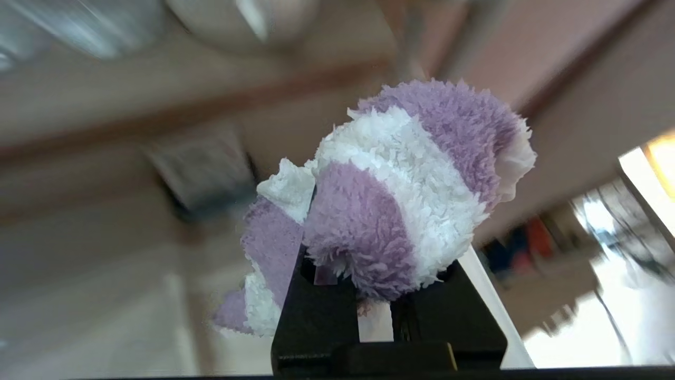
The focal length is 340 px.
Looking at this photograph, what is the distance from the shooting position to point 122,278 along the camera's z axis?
389mm

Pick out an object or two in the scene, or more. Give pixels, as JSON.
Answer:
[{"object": "towel", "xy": [401, 200]}]

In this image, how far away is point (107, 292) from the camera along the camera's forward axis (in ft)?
1.27

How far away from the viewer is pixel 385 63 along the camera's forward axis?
0.42 metres

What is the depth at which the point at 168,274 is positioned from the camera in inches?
15.54
